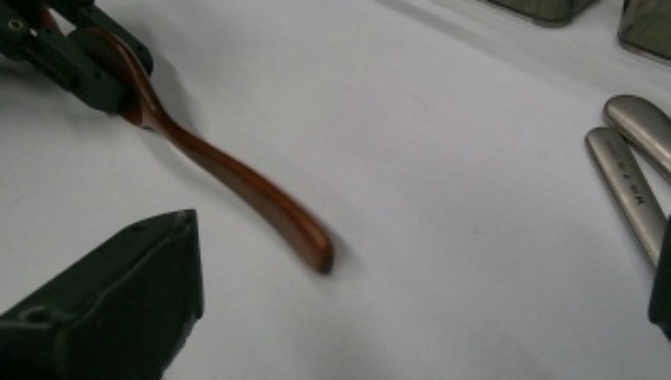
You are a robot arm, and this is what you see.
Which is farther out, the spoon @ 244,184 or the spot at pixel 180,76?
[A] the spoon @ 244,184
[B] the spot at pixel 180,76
B
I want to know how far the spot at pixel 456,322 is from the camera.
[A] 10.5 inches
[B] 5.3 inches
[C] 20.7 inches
B
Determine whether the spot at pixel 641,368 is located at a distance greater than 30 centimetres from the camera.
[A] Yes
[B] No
B
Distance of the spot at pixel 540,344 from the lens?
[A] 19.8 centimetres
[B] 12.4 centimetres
B
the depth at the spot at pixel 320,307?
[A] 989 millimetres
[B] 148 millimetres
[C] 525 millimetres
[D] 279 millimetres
B
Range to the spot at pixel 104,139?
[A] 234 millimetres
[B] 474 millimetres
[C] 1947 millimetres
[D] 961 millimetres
A
